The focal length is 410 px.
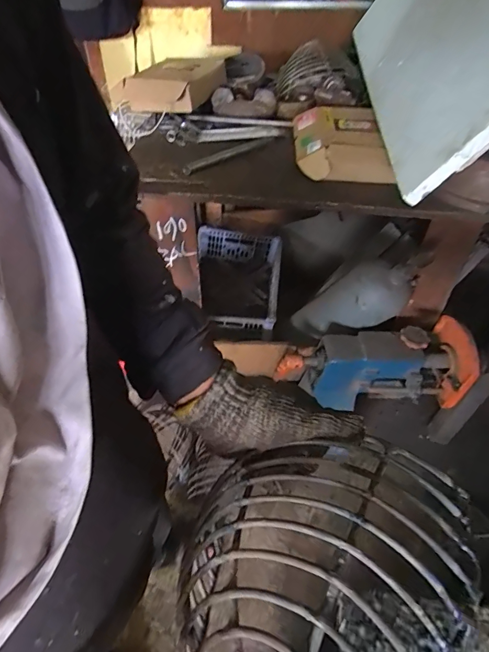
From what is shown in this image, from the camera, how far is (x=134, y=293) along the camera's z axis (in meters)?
0.333

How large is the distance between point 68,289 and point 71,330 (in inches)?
1.06

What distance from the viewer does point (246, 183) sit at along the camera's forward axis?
86.2cm

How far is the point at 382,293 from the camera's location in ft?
3.186

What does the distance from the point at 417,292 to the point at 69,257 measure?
105.8 centimetres

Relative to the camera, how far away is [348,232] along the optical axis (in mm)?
1540

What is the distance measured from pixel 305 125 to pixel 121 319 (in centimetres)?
86.6

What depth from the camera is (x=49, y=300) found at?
19.3 centimetres

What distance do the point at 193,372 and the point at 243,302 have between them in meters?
1.204

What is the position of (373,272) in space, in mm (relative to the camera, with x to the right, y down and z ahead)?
(301, -128, 978)

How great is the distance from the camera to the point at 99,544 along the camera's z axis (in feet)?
0.786

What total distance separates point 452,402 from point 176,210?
813mm

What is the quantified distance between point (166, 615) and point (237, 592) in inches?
36.91

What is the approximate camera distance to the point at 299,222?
5.336ft

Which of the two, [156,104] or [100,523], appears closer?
[100,523]

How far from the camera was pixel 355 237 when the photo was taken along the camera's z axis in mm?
1543

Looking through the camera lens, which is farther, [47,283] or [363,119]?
[363,119]

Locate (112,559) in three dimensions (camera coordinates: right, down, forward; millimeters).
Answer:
(-83, 144, 256)

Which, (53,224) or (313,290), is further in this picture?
(313,290)

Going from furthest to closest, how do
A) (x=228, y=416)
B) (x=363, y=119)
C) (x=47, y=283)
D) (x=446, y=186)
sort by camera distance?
(x=363, y=119) > (x=446, y=186) > (x=228, y=416) > (x=47, y=283)

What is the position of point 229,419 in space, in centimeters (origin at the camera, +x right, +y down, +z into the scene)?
(-1.4, 7.8, 34.7)

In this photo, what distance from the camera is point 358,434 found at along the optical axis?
0.345m

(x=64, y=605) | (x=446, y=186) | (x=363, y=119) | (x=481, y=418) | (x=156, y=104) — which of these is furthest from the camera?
(x=481, y=418)
